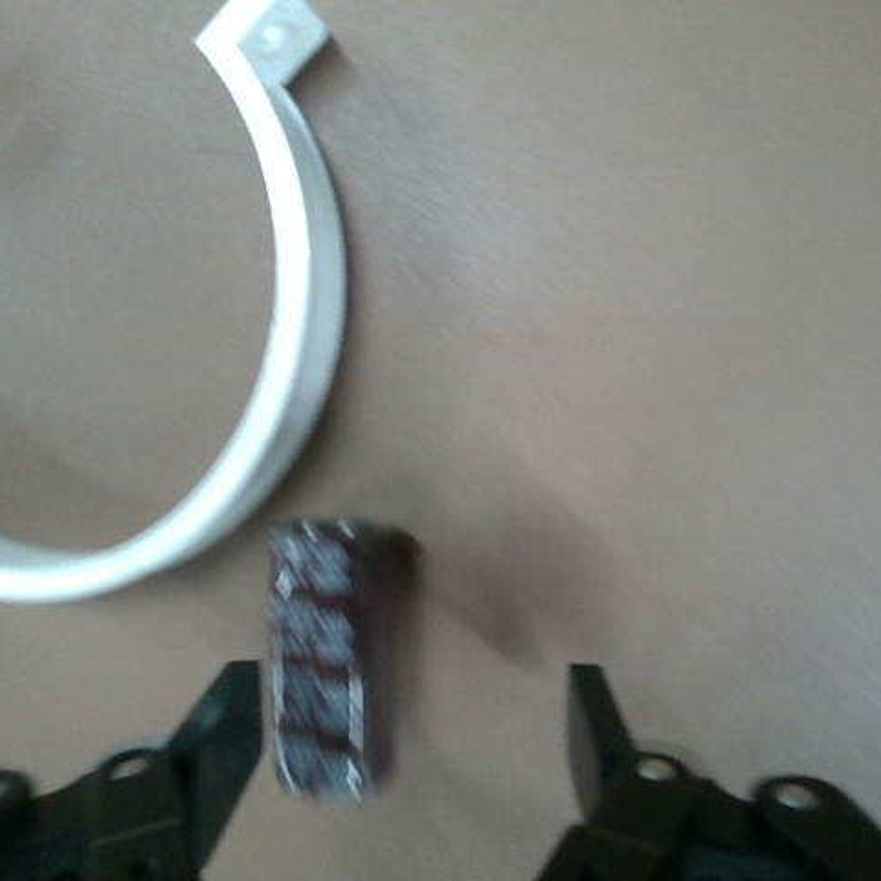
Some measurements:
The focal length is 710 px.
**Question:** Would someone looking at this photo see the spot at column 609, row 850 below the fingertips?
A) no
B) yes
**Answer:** B

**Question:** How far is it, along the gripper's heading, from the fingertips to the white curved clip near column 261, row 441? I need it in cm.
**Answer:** 1.2 cm

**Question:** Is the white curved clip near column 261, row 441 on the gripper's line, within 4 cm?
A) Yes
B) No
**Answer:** B

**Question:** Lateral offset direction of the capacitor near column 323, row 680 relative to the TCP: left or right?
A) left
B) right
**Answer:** A

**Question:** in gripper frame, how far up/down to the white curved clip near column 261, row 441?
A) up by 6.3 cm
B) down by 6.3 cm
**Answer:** A

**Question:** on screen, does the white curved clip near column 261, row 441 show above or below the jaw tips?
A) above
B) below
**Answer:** A

